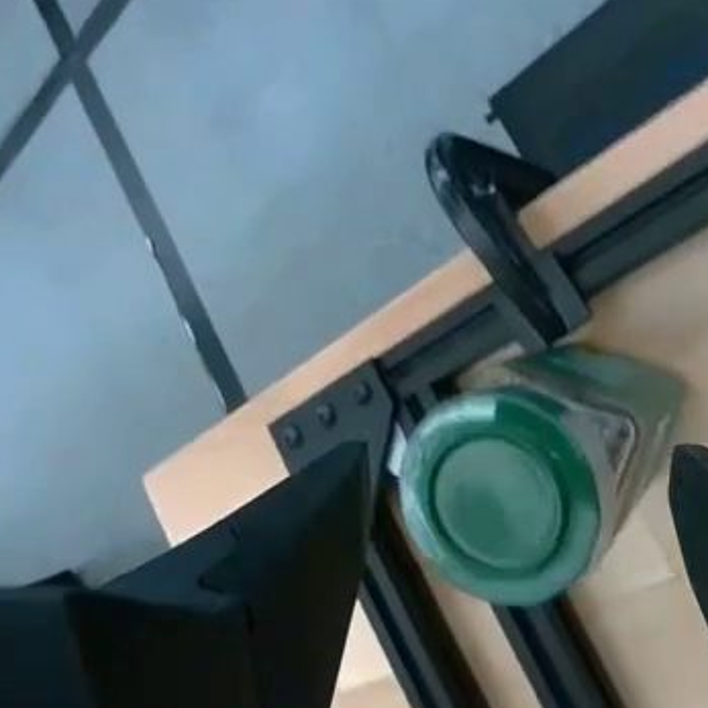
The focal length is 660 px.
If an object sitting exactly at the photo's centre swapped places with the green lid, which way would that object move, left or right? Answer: right
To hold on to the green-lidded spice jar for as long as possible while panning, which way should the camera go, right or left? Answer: right
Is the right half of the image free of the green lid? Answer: no
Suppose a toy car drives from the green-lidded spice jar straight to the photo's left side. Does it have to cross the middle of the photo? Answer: yes
